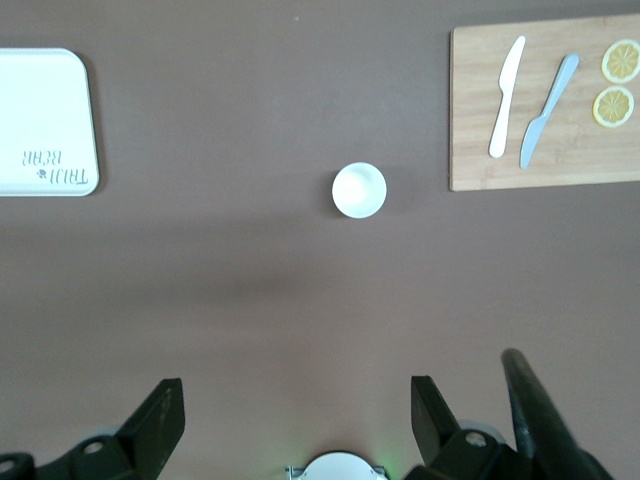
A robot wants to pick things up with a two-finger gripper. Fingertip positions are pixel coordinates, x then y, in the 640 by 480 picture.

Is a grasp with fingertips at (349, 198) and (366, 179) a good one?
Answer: No

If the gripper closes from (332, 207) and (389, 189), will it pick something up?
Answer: Yes

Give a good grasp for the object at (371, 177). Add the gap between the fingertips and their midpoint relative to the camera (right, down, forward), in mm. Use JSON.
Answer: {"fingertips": [[336, 210], [379, 166]], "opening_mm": 90, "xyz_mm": [52, -78, 573]}

